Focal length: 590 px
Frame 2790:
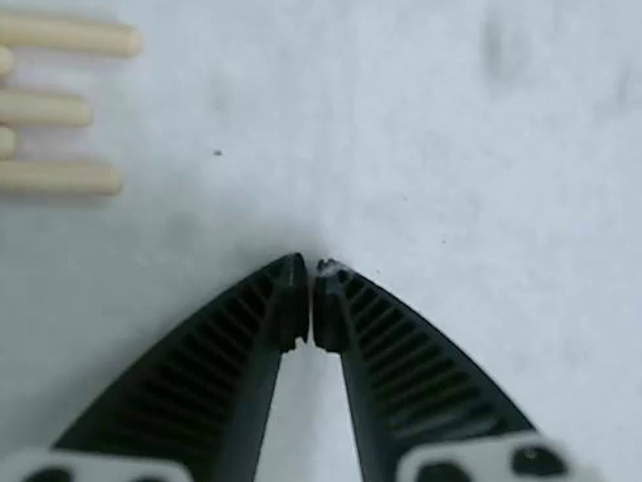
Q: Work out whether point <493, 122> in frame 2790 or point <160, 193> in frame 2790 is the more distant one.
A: point <493, 122> in frame 2790
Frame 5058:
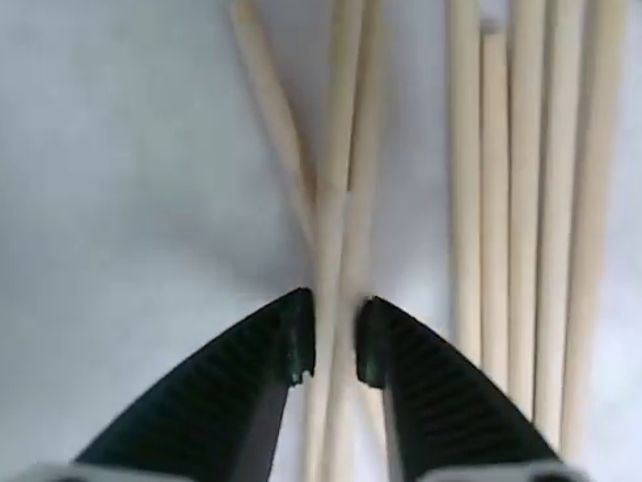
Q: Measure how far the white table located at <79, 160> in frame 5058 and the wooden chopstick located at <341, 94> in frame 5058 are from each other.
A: ~62 mm
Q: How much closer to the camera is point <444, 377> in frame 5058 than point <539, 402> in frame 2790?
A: 73 mm
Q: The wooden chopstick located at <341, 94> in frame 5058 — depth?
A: ~132 mm
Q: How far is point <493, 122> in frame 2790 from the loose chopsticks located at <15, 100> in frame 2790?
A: ~116 mm
